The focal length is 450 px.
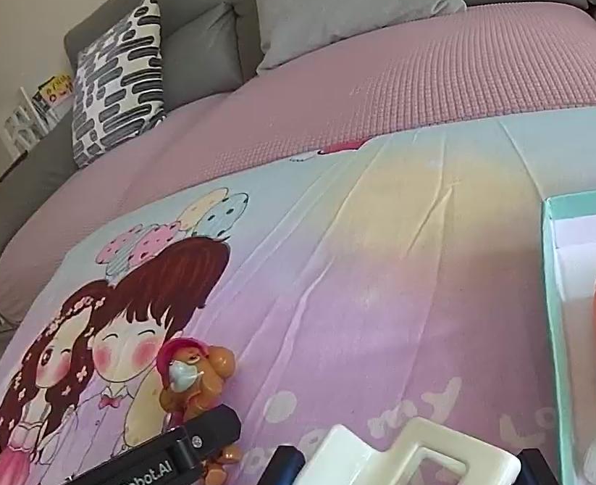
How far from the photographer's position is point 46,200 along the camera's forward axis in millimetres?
1283

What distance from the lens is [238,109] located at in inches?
28.38

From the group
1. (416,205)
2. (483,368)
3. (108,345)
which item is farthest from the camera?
(108,345)

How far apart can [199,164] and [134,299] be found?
279 mm

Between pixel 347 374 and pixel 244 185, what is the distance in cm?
26.5

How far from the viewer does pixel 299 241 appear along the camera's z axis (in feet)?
1.017

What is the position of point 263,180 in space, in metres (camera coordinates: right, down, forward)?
(-0.033, -0.058, 0.418)

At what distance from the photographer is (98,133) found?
111.7cm

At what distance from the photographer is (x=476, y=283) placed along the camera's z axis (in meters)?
0.208

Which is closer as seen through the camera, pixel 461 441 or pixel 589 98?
pixel 461 441

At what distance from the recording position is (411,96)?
44.7 cm

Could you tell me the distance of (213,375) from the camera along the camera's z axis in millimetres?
221

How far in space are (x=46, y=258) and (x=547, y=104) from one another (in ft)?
3.081

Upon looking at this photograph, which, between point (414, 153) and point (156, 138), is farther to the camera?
point (156, 138)

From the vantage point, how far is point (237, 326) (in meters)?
0.272

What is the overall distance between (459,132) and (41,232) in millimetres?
997

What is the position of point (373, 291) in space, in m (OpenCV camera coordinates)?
(0.041, 0.026, 0.238)

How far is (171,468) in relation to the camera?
12.7 centimetres

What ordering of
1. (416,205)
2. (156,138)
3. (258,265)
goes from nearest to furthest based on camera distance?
(416,205) → (258,265) → (156,138)

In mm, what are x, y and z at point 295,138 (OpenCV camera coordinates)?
(-6, -117, 496)

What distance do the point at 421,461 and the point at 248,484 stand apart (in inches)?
4.61

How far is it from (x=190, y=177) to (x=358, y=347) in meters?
0.428

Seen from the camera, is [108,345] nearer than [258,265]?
No
